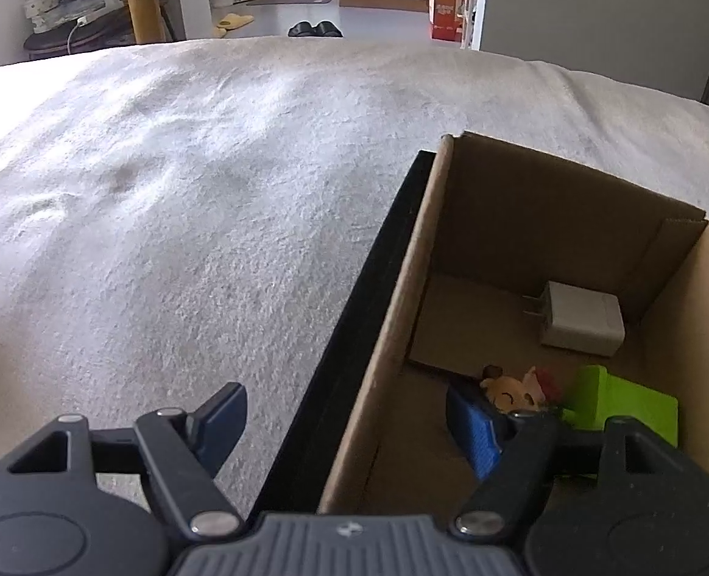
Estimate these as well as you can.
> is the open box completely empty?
no, there are a few things inside it.
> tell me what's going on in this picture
a gripper is reaching over an open box holding a white plug adapter, a bright green object and a small figurine, on a surface covered with pale fabric.
> So how far away from us is the small orange-and-white cardboard carton at pixel (x=444, y=13) in this picture? A rough figure will do. Reply in plain English.
I'd say 1744mm.
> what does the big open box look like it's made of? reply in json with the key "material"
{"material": "cardboard"}
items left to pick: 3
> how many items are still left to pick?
3 items
